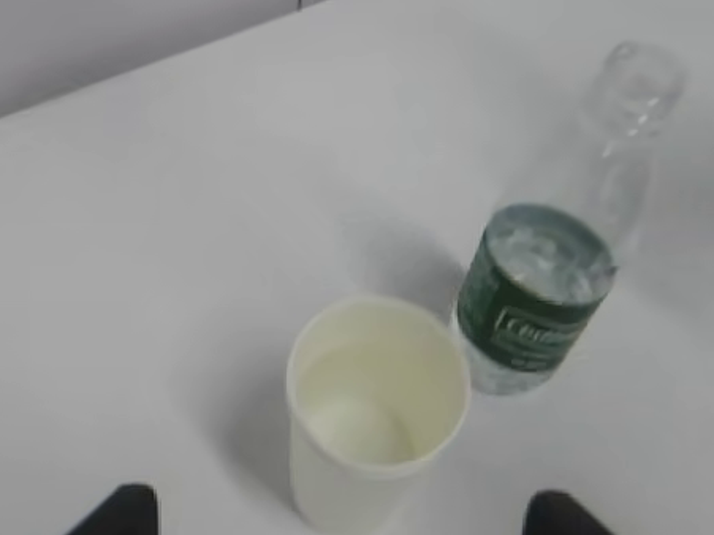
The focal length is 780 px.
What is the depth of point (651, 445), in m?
0.390
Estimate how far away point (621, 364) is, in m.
0.419
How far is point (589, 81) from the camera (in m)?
0.582
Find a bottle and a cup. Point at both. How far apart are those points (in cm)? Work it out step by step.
Bottle: at (553, 247), depth ≈ 33.3 cm
Cup: at (377, 385), depth ≈ 34.6 cm
Offset in the image plane ≈ 9.6 cm
Depth offset = 34.6 - 33.3 = 1.3 cm
Straight-line distance = √(offset in the image plane² + depth offset²) = √(9.6² + 1.3²) = 9.7 cm
